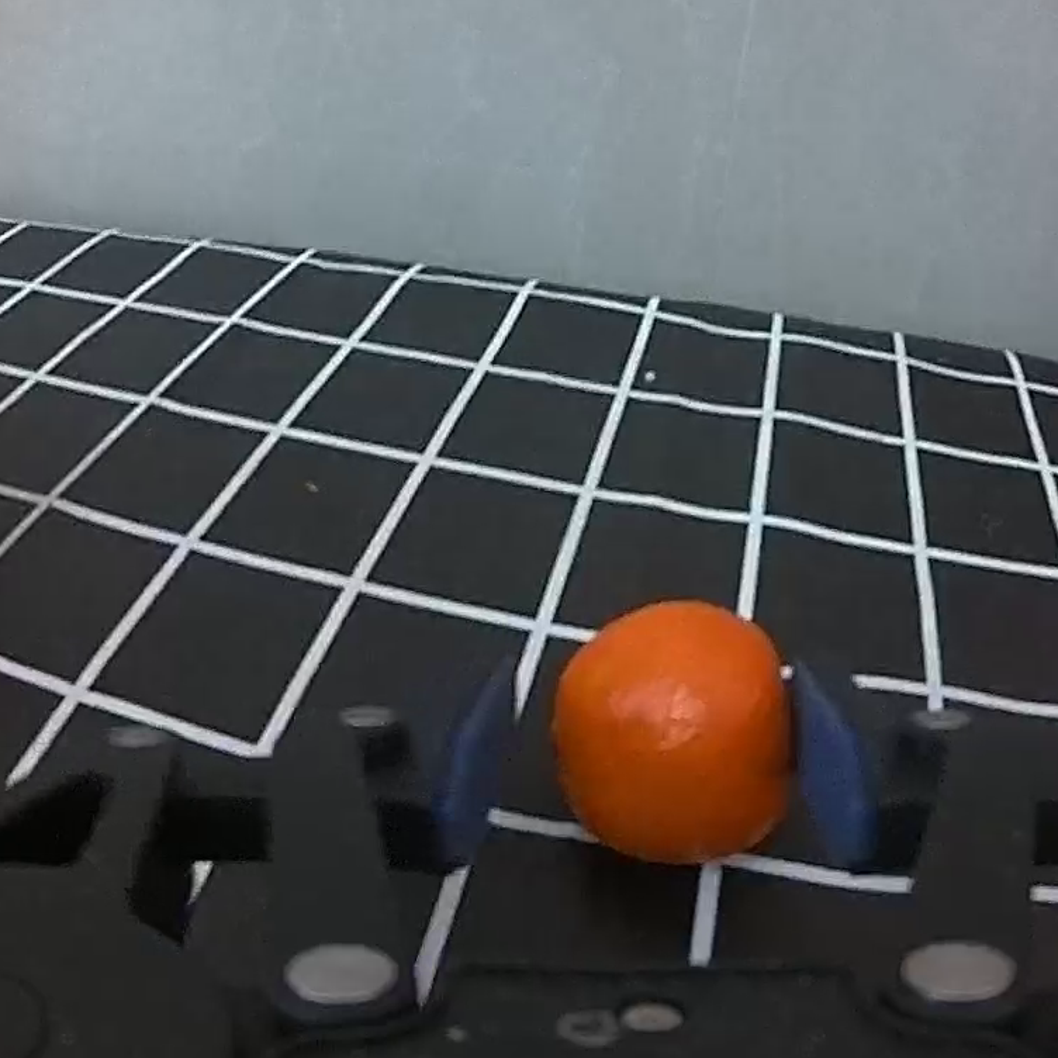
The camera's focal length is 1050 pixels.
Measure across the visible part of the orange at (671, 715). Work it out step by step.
Physical span ≈ 4.0 cm
Endpoints: (671, 602), (671, 863)
Span in the image = 863 - 602 = 261 px
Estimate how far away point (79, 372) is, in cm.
26.3
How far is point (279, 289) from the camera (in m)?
0.318
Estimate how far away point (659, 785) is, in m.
0.142
